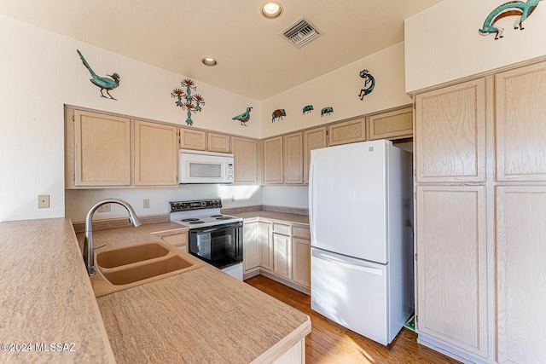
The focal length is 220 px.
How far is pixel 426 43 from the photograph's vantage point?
5.80 feet

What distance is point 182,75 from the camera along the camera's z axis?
2.76m

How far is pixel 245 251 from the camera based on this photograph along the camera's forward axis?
3.02m

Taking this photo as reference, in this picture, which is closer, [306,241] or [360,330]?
[360,330]

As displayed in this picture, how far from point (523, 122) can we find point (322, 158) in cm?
136

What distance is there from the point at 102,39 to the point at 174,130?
39.4 inches

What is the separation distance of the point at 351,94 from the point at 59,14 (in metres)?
2.68

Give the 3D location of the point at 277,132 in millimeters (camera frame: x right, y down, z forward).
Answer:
(71, -744, 3381)

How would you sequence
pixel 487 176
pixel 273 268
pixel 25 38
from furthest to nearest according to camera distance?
pixel 273 268 > pixel 25 38 > pixel 487 176

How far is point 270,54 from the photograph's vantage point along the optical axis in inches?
91.8

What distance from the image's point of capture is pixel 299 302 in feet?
8.29

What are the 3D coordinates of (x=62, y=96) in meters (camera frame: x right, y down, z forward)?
(-1.87, -0.76, 2.00)

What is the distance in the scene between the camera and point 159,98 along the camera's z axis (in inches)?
102

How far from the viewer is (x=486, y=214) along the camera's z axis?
1.54 m

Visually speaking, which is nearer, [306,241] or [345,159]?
[345,159]

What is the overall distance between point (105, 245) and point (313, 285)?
186 cm

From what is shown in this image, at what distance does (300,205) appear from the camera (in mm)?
3371

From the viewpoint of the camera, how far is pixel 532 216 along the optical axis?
139 cm

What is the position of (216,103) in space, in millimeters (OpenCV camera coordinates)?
(-786, -1087, 3113)

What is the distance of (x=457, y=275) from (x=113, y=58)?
3596 millimetres

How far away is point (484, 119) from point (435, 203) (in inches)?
25.8

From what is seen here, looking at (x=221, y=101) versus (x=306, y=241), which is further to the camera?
(x=221, y=101)

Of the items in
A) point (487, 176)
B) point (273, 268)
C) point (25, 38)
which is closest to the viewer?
point (487, 176)
